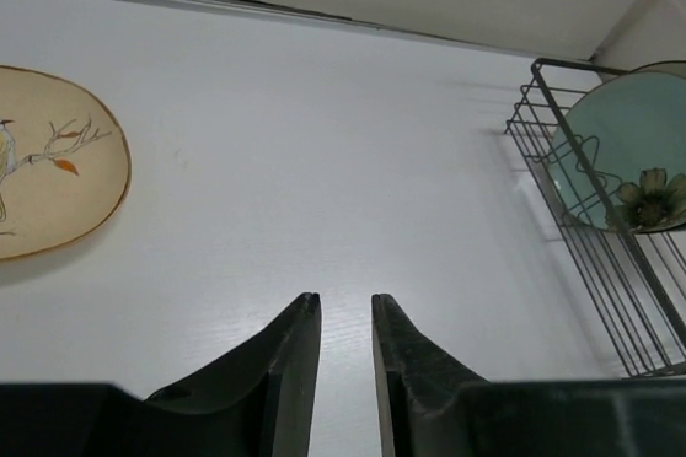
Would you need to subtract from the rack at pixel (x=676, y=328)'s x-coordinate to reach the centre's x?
Yes.
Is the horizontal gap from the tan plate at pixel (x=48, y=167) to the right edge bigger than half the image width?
Yes.
